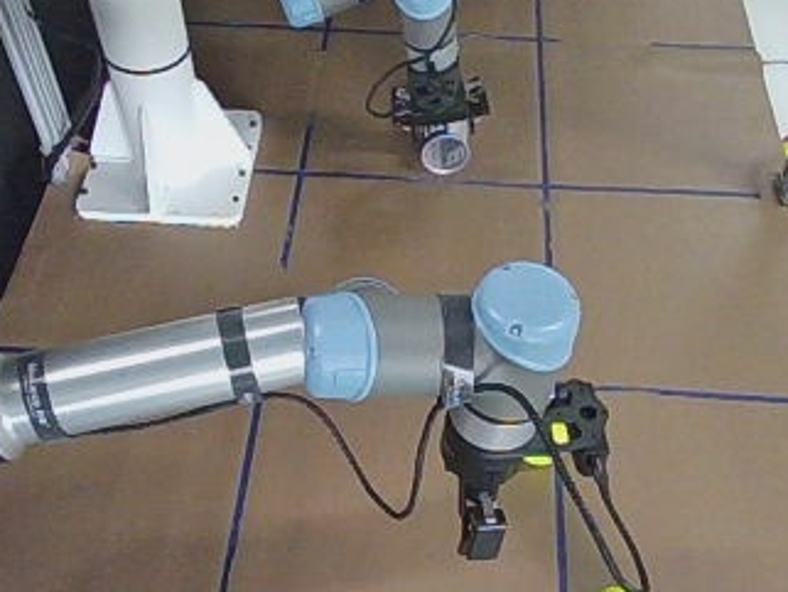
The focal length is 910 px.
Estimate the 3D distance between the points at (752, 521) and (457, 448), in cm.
54.8
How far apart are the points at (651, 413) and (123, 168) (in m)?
0.90
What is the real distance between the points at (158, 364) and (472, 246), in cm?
75.5
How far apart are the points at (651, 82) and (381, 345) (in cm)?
122.8
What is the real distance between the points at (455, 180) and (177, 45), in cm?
47.3
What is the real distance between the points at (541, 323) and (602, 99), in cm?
112.2
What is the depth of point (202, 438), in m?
1.19
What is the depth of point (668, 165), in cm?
149.8
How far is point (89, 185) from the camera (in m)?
1.45
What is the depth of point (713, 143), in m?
1.52
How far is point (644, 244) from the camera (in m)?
1.39
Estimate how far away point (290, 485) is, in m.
1.15
